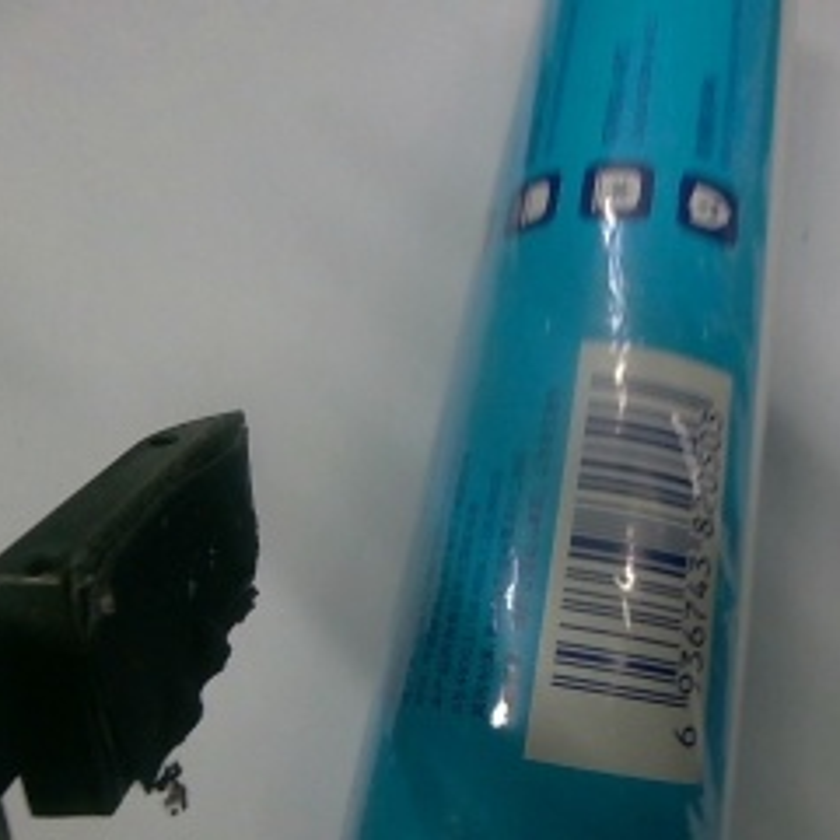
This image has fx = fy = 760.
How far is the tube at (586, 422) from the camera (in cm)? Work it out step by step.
True span ~ 4.8 cm
Edge pixels: (464, 400), (756, 454)
Span in the image = sqrt((756 - 464)**2 + (454 - 400)**2) = 297 px
Depth = focal length * true span / span in the image = 760 * 4.8 / 297 = 12.3 cm
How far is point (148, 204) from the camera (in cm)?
19.7
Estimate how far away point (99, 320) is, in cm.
18.7
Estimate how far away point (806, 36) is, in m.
0.21
